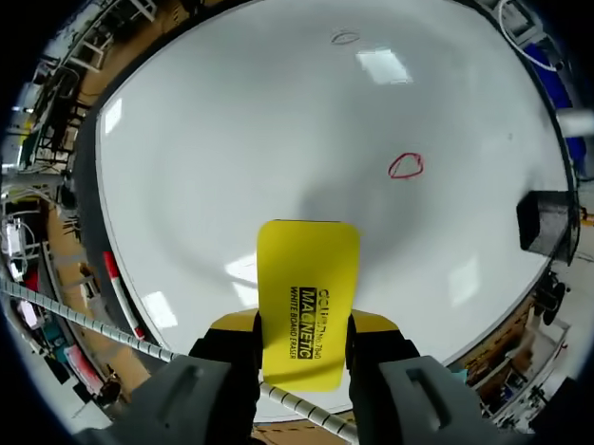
Tell me which of pixel (x=400, y=83) and the yellow eraser near (x=307, y=288) sits nearer to the lens.
yellow eraser near (x=307, y=288)
Pixel (x=280, y=185) — depth? Report lengths in millimeters. Leave out the unit.
162
What's the z-distance of pixel (x=192, y=213) from the camera? Report lengths in millimeters. Leave out the unit.
171
Give me the range from the camera to pixel (x=354, y=110). Report lengths in millimeters. Leave out the unit.
152
